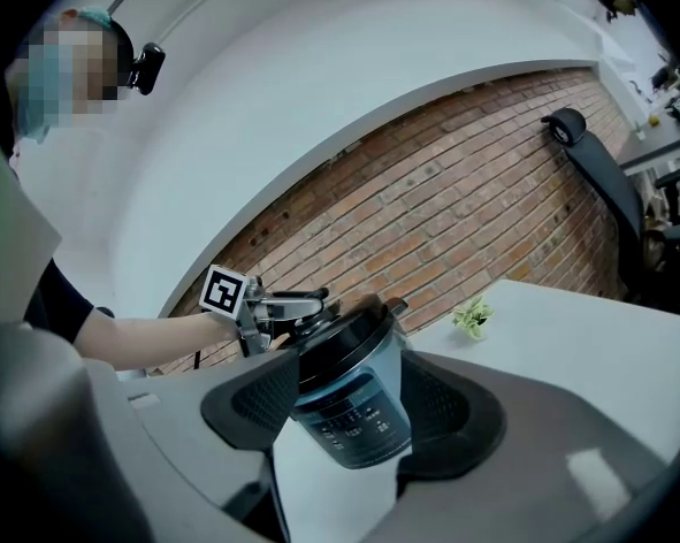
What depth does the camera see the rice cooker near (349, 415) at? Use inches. The rice cooker near (349, 415) sits about 6.6 in away.
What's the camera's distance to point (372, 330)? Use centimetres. It's about 22.1 cm away.
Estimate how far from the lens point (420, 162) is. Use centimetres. Its depth is about 51.6 cm.
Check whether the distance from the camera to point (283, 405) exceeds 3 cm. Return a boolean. True
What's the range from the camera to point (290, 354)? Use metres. Around 0.093 m.
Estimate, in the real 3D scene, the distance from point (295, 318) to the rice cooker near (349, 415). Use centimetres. Estimated: 15.5 cm.
